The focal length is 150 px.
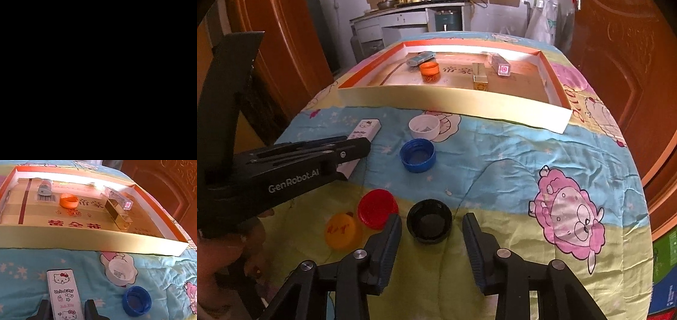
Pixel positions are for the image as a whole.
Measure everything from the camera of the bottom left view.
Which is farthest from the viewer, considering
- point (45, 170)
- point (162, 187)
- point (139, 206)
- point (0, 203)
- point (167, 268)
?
point (162, 187)

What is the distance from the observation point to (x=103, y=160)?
1570 mm

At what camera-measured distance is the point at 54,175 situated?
317 mm

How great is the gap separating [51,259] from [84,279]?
41 mm

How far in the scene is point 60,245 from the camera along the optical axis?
166 millimetres

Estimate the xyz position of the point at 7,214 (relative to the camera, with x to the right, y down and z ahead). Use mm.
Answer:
(-124, -40, 185)

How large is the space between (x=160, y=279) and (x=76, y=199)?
17.4cm

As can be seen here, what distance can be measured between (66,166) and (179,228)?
384 millimetres

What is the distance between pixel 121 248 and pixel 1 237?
0.467 ft

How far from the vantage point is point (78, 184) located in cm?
34.0

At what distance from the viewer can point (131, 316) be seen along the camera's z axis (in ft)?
0.445

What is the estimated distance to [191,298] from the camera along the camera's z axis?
0.186 m

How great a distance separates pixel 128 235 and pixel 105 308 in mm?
88

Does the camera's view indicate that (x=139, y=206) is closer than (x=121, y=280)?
No

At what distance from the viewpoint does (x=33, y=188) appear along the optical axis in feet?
0.850

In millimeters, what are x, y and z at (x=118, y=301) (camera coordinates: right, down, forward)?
(21, 60, 144)

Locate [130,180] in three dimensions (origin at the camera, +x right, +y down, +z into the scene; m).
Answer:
(0.134, -0.236, 0.572)

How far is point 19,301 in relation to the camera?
10.9cm

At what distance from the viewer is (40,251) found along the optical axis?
6.21 inches

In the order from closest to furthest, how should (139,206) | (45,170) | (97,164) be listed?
1. (45,170)
2. (139,206)
3. (97,164)

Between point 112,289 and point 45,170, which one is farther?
point 45,170

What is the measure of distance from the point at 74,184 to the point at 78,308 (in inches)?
11.45
